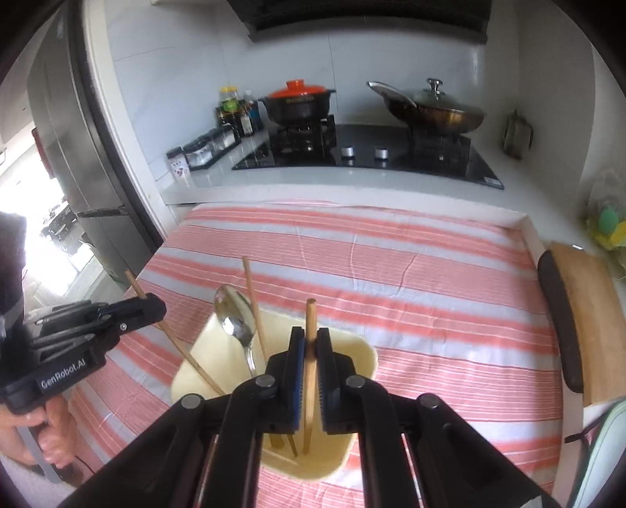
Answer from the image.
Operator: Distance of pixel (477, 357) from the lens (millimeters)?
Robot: 252 millimeters
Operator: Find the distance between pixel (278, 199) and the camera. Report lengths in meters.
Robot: 0.546 meters
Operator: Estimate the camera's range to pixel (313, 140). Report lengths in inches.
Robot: 25.4 inches
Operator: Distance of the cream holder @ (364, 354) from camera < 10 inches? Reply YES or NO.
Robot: YES
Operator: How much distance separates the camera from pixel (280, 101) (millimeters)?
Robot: 565 millimeters
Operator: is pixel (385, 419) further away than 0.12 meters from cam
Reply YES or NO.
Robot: NO
